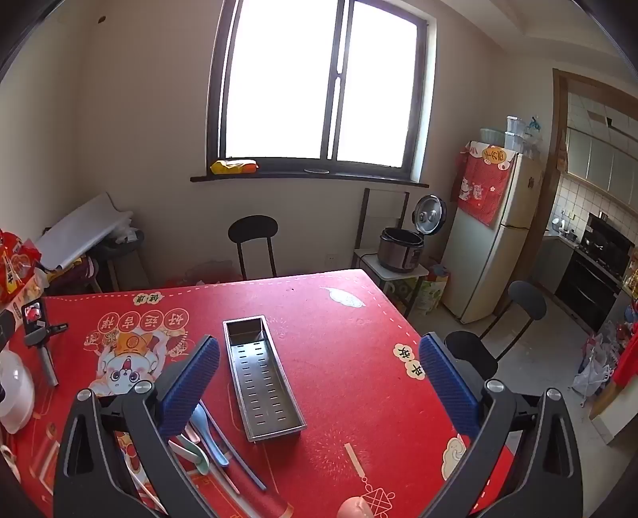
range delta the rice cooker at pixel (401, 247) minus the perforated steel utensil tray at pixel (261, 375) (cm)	91.8
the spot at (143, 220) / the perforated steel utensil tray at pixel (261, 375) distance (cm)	118.9
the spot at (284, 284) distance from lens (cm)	73.7
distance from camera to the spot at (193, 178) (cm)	110.8
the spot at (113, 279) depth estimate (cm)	96.6
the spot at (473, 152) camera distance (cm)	140.3
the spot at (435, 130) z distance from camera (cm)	144.2
